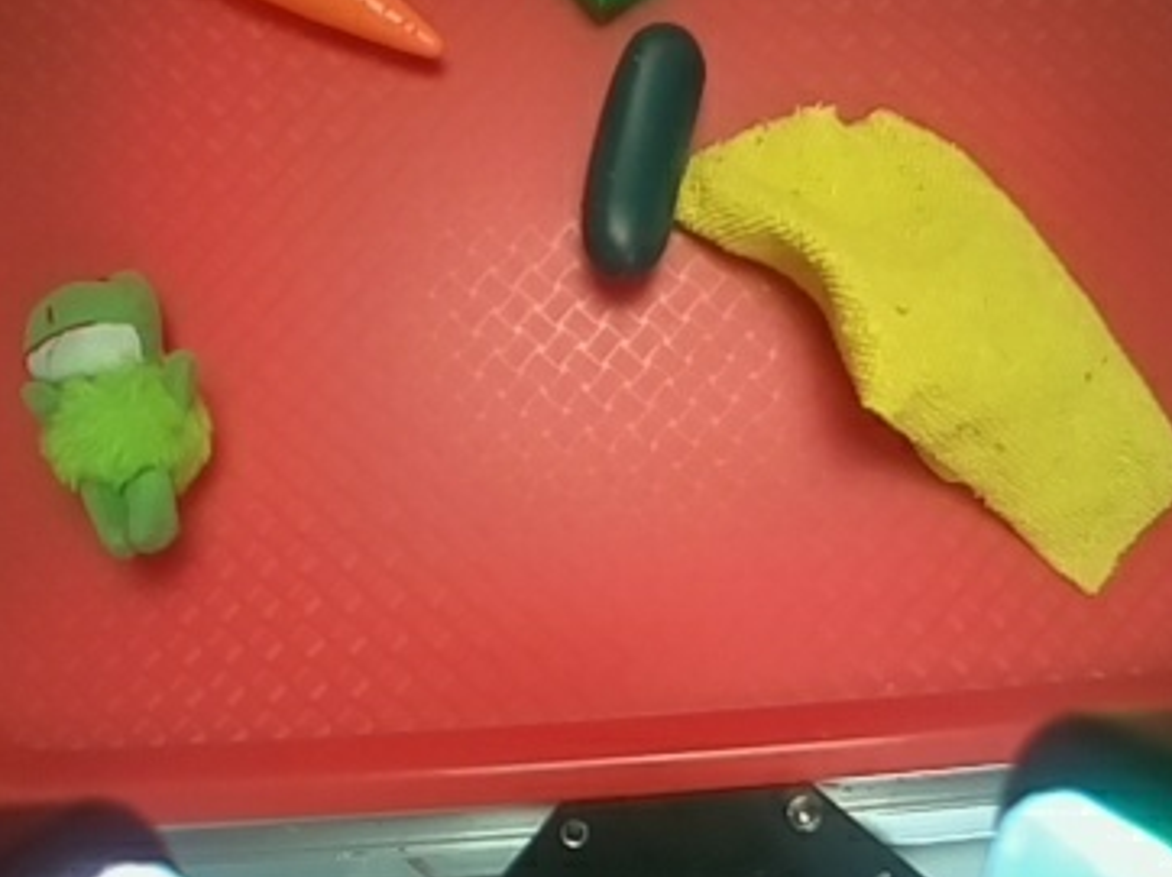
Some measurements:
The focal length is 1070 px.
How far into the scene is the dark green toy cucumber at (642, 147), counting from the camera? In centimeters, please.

It's 27.5 centimeters away.

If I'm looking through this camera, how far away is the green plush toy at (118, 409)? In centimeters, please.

Roughly 25.9 centimeters.

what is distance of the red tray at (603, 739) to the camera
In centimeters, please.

Roughly 27.5 centimeters.

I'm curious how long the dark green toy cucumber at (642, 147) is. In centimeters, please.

7.0 centimeters or so.

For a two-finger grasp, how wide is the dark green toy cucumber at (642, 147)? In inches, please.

Probably around 1.0 inches.

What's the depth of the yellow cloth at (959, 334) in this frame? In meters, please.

Roughly 0.265 meters from the viewpoint.

